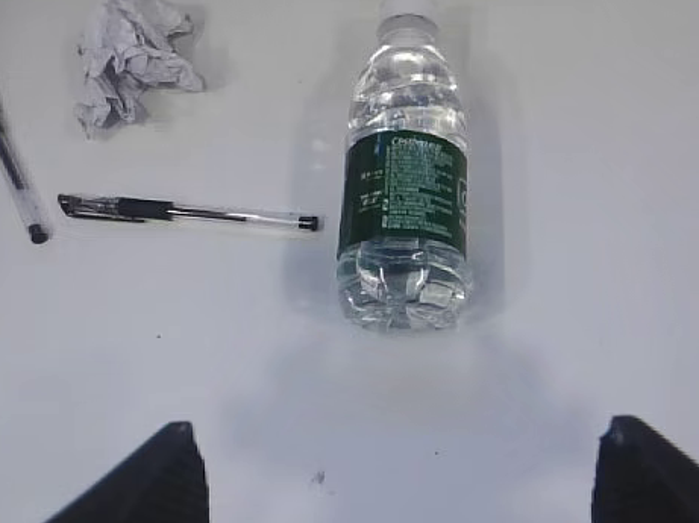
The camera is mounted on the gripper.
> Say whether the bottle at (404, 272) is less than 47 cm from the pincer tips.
Yes
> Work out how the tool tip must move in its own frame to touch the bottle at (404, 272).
0.8 cm right; 5.5 cm down; 19.7 cm forward
